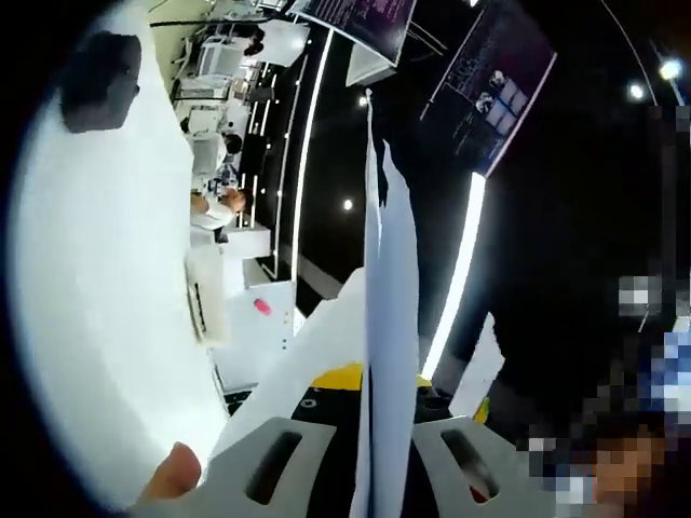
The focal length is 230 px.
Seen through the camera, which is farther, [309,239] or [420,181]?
[309,239]

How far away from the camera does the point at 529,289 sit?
1.615m

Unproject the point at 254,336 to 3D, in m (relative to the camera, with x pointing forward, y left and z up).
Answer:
(1.290, 0.717, -0.492)

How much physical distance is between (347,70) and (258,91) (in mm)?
1618

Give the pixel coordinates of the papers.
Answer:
[389, 324]

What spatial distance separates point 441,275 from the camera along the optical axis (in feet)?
7.842

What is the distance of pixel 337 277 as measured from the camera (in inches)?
145.50

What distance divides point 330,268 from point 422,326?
1864 millimetres

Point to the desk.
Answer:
(97, 324)

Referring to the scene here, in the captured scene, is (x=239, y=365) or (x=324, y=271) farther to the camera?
(x=324, y=271)

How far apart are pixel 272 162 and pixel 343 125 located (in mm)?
3162

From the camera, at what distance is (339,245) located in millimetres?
3571

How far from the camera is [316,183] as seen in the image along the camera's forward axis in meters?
3.875

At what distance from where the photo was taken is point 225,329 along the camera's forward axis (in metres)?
0.787

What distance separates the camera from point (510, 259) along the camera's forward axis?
174.3cm

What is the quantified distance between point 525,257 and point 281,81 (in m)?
7.643

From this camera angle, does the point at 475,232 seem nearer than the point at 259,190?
Yes

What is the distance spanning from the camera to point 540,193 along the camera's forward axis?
1.455m

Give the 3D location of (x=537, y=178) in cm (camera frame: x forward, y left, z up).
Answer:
(145.3, -148.2, 70.3)
